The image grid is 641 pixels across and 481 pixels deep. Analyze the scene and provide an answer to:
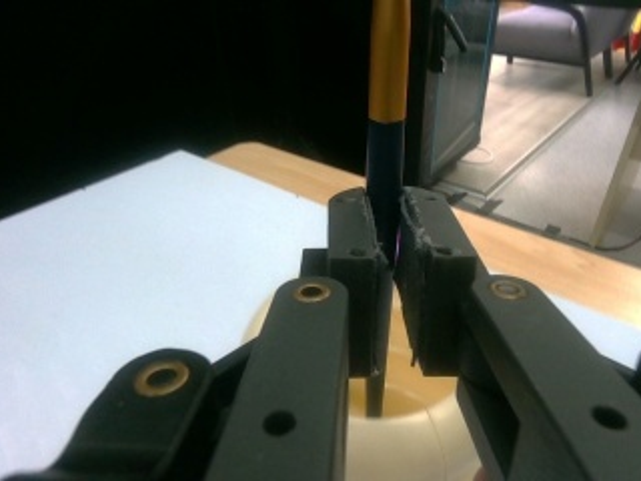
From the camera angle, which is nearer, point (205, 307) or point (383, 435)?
point (383, 435)

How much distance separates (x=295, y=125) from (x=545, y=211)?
1118 mm

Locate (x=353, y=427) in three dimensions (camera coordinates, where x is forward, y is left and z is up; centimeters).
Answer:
(13.1, -1.0, -5.7)

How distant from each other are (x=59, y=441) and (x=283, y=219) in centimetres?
23.9

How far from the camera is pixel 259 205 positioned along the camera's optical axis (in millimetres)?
437

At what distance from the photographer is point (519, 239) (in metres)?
0.40

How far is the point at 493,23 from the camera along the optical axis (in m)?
1.86

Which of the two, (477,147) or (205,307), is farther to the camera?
(477,147)

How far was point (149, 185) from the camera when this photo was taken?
1.592 feet

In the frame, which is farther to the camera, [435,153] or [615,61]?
[615,61]

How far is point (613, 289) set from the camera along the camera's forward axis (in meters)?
0.34

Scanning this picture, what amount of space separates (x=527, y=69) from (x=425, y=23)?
257.9 centimetres

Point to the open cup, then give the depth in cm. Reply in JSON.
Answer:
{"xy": [399, 429], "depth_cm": 13.0}

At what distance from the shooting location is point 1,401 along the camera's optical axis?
0.27 meters

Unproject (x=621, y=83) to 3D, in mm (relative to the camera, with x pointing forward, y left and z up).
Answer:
(2975, -2177, 1138)

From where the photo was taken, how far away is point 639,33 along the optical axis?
314.7 centimetres

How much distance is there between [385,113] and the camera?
0.312ft

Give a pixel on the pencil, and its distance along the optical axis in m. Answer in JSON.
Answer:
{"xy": [389, 111], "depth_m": 0.095}

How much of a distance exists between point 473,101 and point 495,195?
1.609ft
